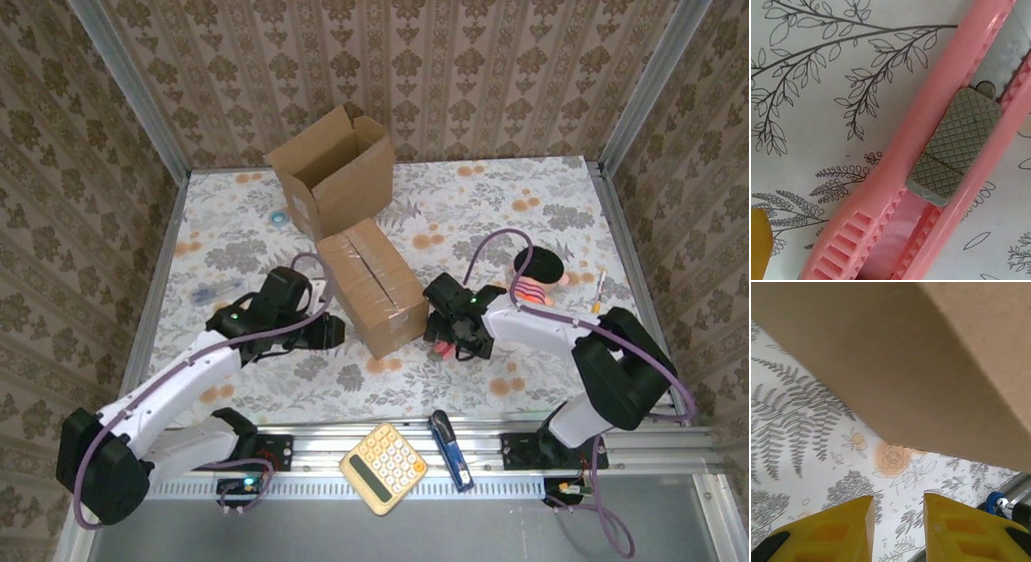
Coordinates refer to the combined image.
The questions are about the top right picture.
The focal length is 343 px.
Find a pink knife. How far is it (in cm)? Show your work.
Location: (981, 113)
Opposite edges: (932, 70), (1019, 127)
Size in the image = √((1019 - 932)² + (127 - 70)²) = 104 px
True size ≈ 2.8 cm
Depth = focal length × true size / size in the image = 343 × 2.8 / 104 = 9.2 cm
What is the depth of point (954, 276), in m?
0.118
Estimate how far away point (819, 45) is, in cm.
10.3
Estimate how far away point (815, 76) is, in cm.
10.5
